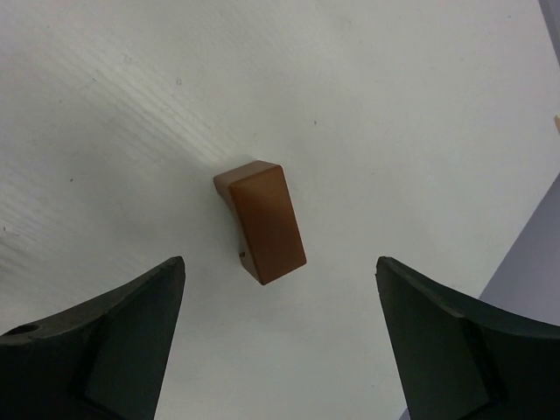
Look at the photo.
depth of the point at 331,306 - 23.6 cm
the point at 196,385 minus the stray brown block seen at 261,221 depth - 3.7 cm
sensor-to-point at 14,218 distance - 14.8 cm
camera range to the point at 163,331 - 12.0 cm
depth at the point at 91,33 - 14.5 cm
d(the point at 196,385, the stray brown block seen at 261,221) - 11.5 cm
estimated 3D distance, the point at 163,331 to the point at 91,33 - 12.7 cm
